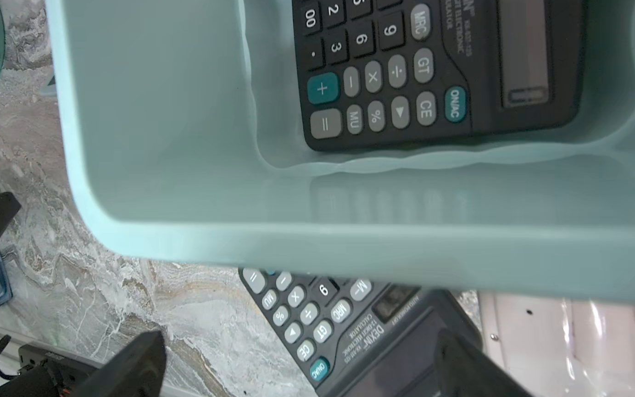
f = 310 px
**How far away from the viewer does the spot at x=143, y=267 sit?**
The spot at x=143, y=267 sits about 0.335 meters away.

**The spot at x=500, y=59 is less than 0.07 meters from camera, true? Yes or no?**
no

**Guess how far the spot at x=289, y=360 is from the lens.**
Estimated at 0.270 meters.

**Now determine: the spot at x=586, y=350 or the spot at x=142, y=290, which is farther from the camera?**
It would be the spot at x=142, y=290.

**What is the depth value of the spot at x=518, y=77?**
0.142 meters.

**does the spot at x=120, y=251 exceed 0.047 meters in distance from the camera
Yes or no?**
yes

